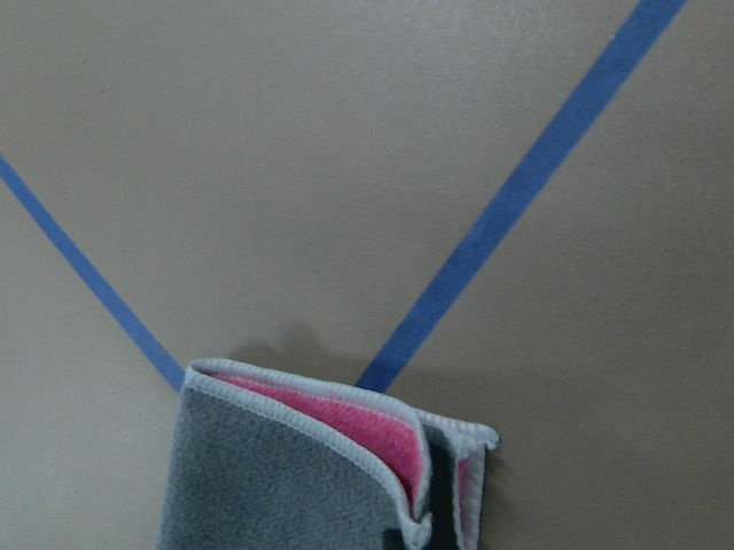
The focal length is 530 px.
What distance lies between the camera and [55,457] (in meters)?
0.26

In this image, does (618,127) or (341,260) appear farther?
(341,260)

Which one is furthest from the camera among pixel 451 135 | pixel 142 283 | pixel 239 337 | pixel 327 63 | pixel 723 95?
pixel 142 283

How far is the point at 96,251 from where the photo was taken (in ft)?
0.81

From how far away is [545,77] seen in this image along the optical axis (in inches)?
6.06

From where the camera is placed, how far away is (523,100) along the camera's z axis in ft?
0.52

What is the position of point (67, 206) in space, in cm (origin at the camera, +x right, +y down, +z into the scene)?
(-14.6, -3.2, 25.7)

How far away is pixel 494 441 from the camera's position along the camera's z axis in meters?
0.16

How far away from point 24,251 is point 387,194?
0.21 m

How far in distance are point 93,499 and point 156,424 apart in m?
0.06

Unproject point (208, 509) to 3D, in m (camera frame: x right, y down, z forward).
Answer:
(-0.057, 0.085, 0.189)

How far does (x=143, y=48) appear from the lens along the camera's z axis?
0.23 m

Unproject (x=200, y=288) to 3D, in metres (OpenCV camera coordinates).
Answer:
(-0.069, 0.006, 0.218)

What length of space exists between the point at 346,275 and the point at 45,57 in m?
0.20

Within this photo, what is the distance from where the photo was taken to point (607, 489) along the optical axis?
14.7cm

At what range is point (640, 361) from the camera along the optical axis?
0.14 m

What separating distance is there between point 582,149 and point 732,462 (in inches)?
3.56

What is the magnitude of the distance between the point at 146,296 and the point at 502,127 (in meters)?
0.17

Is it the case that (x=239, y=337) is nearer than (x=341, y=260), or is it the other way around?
(x=341, y=260)

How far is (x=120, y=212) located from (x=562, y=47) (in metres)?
0.19

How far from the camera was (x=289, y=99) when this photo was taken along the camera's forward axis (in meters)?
0.20

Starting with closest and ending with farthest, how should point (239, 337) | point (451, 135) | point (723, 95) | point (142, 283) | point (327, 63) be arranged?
point (723, 95) < point (451, 135) < point (327, 63) < point (239, 337) < point (142, 283)

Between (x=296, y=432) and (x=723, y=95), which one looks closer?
(x=723, y=95)
